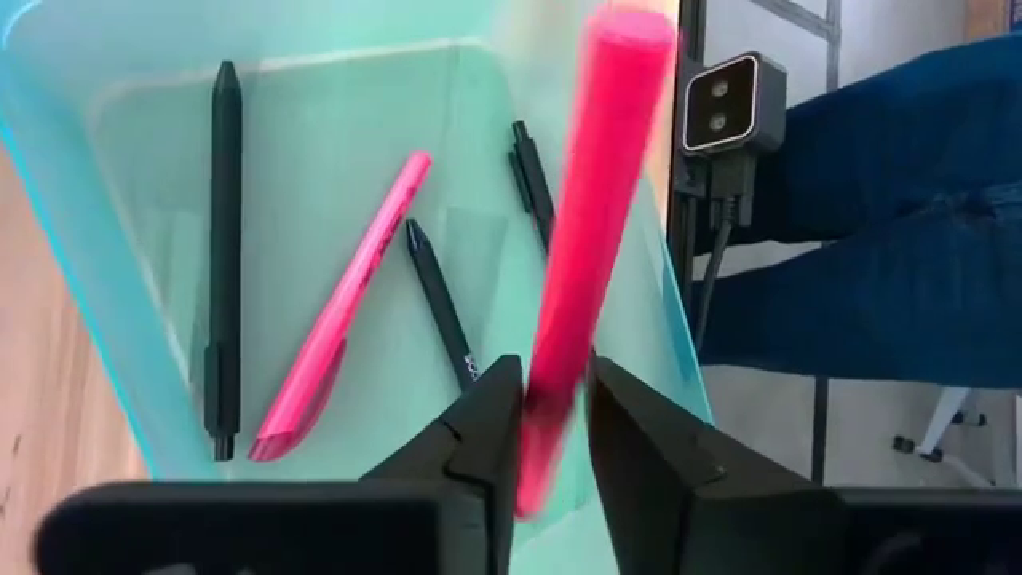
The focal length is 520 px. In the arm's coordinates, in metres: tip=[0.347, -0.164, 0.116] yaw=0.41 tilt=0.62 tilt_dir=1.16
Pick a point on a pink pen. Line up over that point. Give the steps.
Pink pen: at (583, 240)
Going straight down, the gripper lands at: (400, 352)
Offset right in the image ≈ -0.016 m (measured in the arm's xy plane; from this camera angle, the point appears right of the landing spot)
Offset up in the image ≈ 0.024 m
Image right, in the arm's axes = (cos(yaw), sin(yaw)) = (cos(0.41), sin(0.41)) = (0.917, 0.399)
Image up, in the arm's axes = (-sin(yaw), cos(yaw)) = (-0.399, 0.917)
Move = offset right × image right + offset up × image up = -0.016 × (0.917, 0.399) + 0.024 × (-0.399, 0.917) = (-0.024, 0.016) m
New position = tip + move = (0.347, -0.164) + (-0.024, 0.016) = (0.323, -0.148) m
Distance to move = √((-0.024)² + 0.016²) = 0.029 m
Lined up before the move (within 0.02 m)? 0.029 ≥ 0.02, so no
